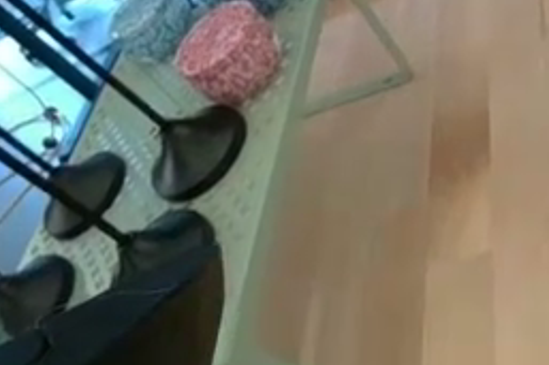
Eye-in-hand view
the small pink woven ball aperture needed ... 59 mm
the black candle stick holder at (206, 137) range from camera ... 409 mm
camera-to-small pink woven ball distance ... 409 mm
